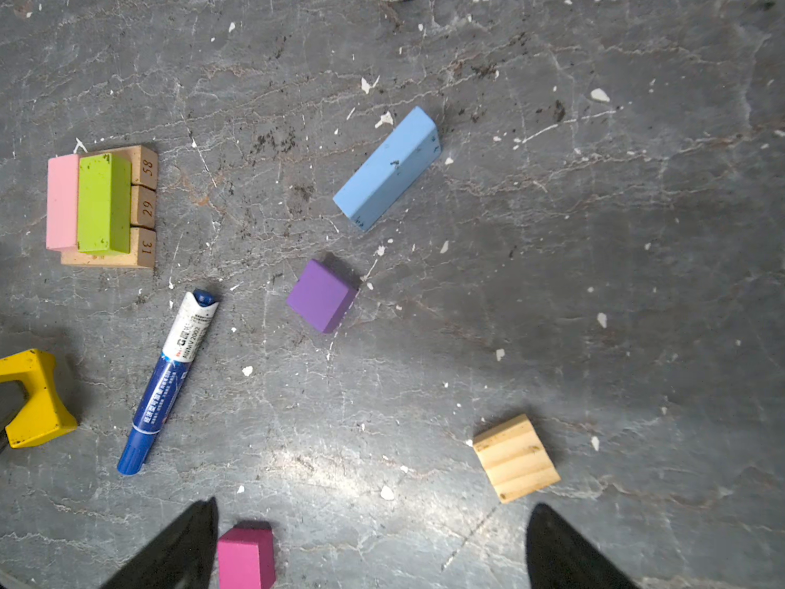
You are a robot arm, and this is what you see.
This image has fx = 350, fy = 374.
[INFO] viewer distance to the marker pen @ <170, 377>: 227mm
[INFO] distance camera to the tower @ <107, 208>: 231mm
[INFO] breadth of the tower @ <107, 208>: 73mm
